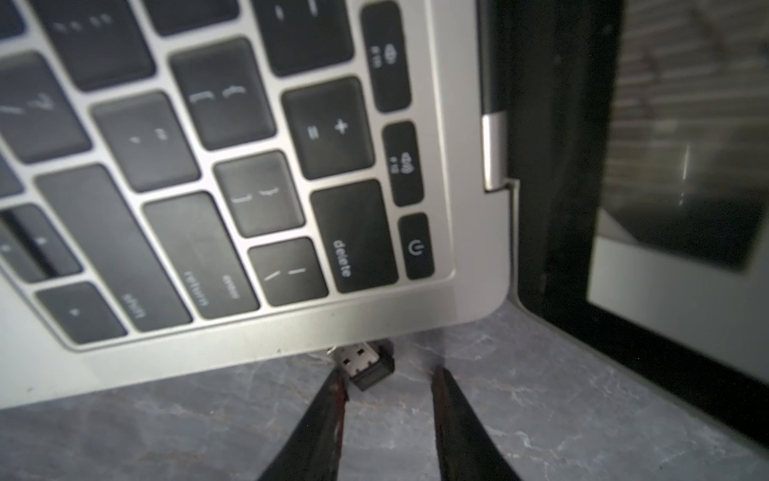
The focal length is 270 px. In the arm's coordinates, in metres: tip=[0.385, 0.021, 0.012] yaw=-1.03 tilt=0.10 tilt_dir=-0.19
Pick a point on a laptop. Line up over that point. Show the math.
Laptop: at (284, 177)
Where the gripper would land: (387, 385)
Gap right in the picture ≈ -0.024 m
Gap up in the picture ≈ 0.071 m
Picture right, in the arm's axes = (cos(yaw), sin(yaw)) = (cos(-1.03), sin(-1.03)) = (0.515, -0.857)
Picture up, in the arm's axes = (-sin(yaw), cos(yaw)) = (0.857, 0.515)
Move = gap right × picture right + gap up × picture up = -0.024 × (0.515, -0.857) + 0.071 × (0.857, 0.515) = (0.048, 0.057) m
Goal = tip + move = (0.385, 0.021) + (0.048, 0.057) = (0.433, 0.078) m
Length of the move = √(0.048² + 0.057²) = 0.075 m
Lined up before moving (within 0.02 m)? 0.075 ≥ 0.02, so no
